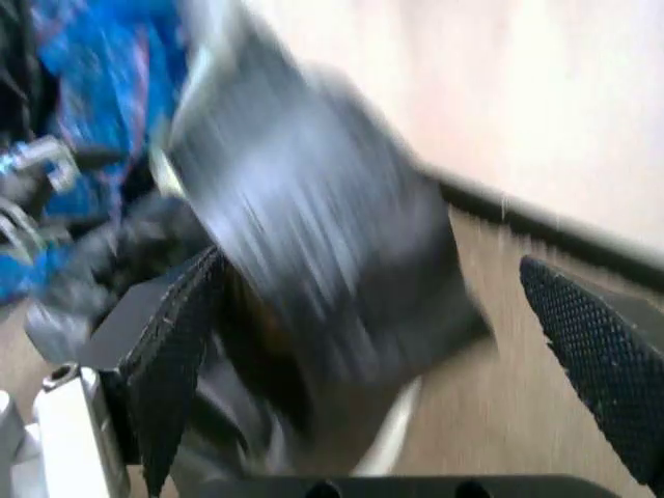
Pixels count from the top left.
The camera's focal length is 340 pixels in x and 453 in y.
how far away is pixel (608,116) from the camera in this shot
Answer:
414 millimeters.
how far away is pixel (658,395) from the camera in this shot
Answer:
70 millimeters.
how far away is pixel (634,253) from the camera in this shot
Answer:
488 millimeters.
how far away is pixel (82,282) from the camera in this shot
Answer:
284 millimeters.
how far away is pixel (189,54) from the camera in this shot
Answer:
801 millimeters.
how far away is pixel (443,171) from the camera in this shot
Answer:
609 millimeters.
